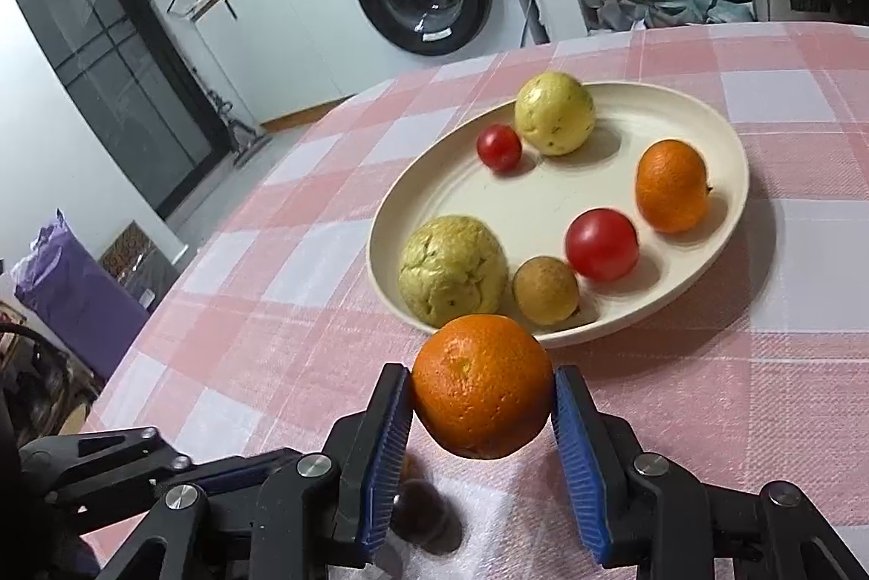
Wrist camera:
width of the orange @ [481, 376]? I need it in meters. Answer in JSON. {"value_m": 0.036}
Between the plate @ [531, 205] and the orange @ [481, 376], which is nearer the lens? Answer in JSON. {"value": "orange"}
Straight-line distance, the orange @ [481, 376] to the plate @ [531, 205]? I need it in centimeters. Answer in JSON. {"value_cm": 15.1}
